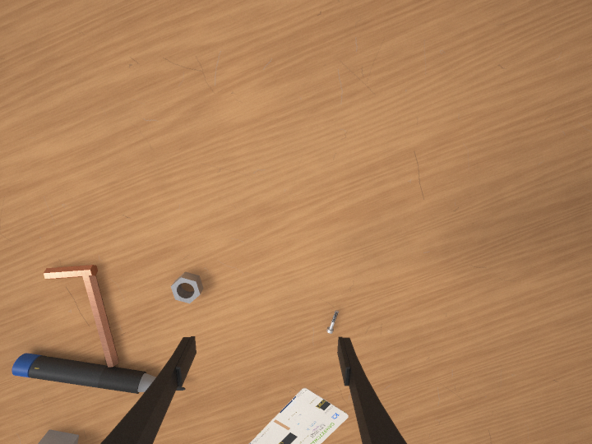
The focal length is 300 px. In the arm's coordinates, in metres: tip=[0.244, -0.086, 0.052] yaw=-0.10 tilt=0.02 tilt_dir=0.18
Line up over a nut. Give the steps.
Nut: pixel (185, 293)
Going straight down, the gripper lands at: (272, 273)
Gap right in the image: about -0.067 m
Gap up in the image: about -0.016 m
Image right, in the arm's axes = (cos(yaw), sin(yaw)) = (cos(-0.10), sin(-0.10)) = (0.995, -0.100)
Image up, in the arm's axes = (-sin(yaw), cos(yaw)) = (0.100, 0.995)
Move = gap right * image right + gap up * image up = -0.067 * (0.995, -0.100) + (-0.016) * (0.100, 0.995) = (-0.068, -0.009) m
Target = tip + move = (0.244, -0.086) + (-0.068, -0.009) = (0.176, -0.095) m
Distance to move = sqrt((-0.068)^2 + (-0.009)^2) = 0.069 m
Lined up before the move (within 0.02 m)? 0.069 >= 0.02, so no
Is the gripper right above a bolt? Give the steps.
Bolt: pixel (330, 327)
Going straight down, the gripper lands at: (272, 273)
Gap right in the image: about 0.047 m
Gap up in the image: about -0.047 m
Image right, in the arm's axes = (cos(yaw), sin(yaw)) = (cos(-0.10), sin(-0.10)) = (0.995, -0.100)
Image up, in the arm's axes = (-sin(yaw), cos(yaw)) = (0.100, 0.995)
Move = gap right * image right + gap up * image up = 0.047 * (0.995, -0.100) + (-0.047) * (0.100, 0.995) = (0.042, -0.051) m
Target = tip + move = (0.244, -0.086) + (0.042, -0.051) = (0.286, -0.137) m
Distance to move = sqrt(0.042^2 + (-0.051)^2) = 0.066 m
Lined up (within 0.02 m)? 0.066 >= 0.02, so no
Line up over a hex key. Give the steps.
Hex key: pixel (94, 303)
Going straight down, the gripper lands at: (272, 273)
Gap right in the image: about -0.134 m
Gap up in the image: about -0.021 m
Image right, in the arm's axes = (cos(yaw), sin(yaw)) = (cos(-0.10), sin(-0.10)) = (0.995, -0.100)
Image up, in the arm's axes = (-sin(yaw), cos(yaw)) = (0.100, 0.995)
Move = gap right * image right + gap up * image up = -0.134 * (0.995, -0.100) + (-0.021) * (0.100, 0.995) = (-0.135, -0.007) m
Target = tip + move = (0.244, -0.086) + (-0.135, -0.007) = (0.109, -0.093) m
Distance to move = sqrt((-0.135)^2 + (-0.007)^2) = 0.135 m
Lined up before the move (within 0.02 m)? 0.135 >= 0.02, so no
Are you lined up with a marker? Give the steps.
Marker: pixel (82, 373)
Going straight down, the gripper lands at: (272, 273)
Gap right in the image: about -0.149 m
Gap up in the image: about -0.079 m
Image right, in the arm's axes = (cos(yaw), sin(yaw)) = (cos(-0.10), sin(-0.10)) = (0.995, -0.100)
Image up, in the arm's axes = (-sin(yaw), cos(yaw)) = (0.100, 0.995)
Move = gap right * image right + gap up * image up = -0.149 * (0.995, -0.100) + (-0.079) * (0.100, 0.995) = (-0.156, -0.064) m
Target = tip + move = (0.244, -0.086) + (-0.156, -0.064) = (0.088, -0.150) m
Distance to move = sqrt((-0.156)^2 + (-0.064)^2) = 0.169 m
Lined up (within 0.02 m)? 0.169 >= 0.02, so no
